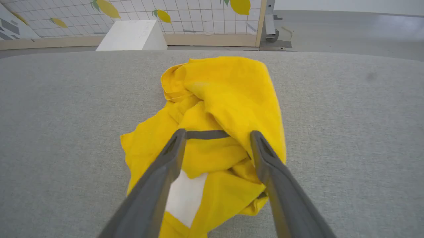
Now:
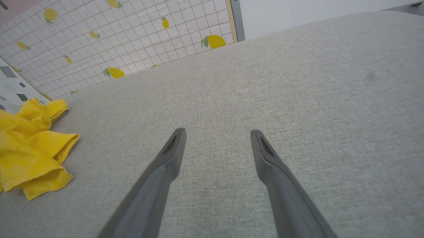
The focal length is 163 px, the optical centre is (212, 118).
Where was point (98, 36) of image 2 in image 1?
out of view
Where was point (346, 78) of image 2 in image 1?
[382, 218]
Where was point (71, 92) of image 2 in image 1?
[51, 19]
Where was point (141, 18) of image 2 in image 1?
out of view
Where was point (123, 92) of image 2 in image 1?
[119, 107]
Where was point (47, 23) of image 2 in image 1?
out of view
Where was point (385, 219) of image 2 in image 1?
out of view
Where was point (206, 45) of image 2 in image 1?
[226, 3]
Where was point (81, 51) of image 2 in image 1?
out of view
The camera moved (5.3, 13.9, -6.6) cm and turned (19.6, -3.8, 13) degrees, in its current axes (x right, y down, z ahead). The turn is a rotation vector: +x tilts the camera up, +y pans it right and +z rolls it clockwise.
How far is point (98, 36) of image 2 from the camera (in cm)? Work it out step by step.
Match in image 1: out of view, so can't triangulate
Depth ≈ 76.3 cm
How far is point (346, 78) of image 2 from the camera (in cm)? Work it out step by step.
Match in image 1: (382, 218)
Lens distortion: too large to triangulate
Depth ≈ 16.7 cm
